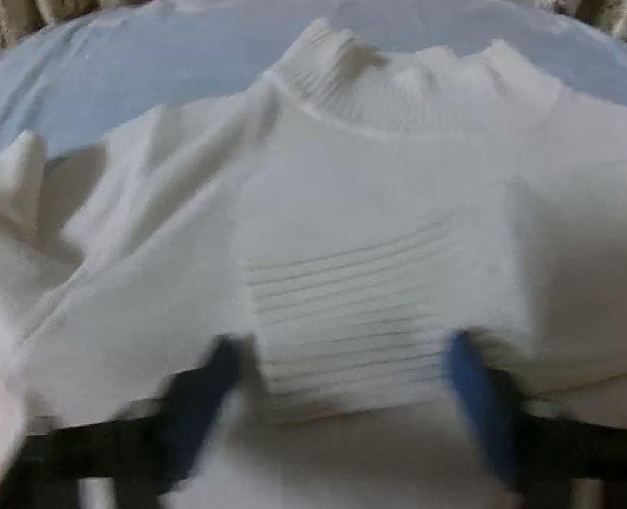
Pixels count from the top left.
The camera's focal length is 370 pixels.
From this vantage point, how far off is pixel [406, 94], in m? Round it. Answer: 0.18 metres
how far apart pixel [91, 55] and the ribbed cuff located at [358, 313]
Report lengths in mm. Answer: 290 millimetres
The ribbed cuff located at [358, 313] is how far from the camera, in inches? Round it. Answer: 5 inches
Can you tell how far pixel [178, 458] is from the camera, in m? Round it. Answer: 0.07 metres
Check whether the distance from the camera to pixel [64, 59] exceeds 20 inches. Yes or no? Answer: no
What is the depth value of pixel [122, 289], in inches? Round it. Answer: 5 inches
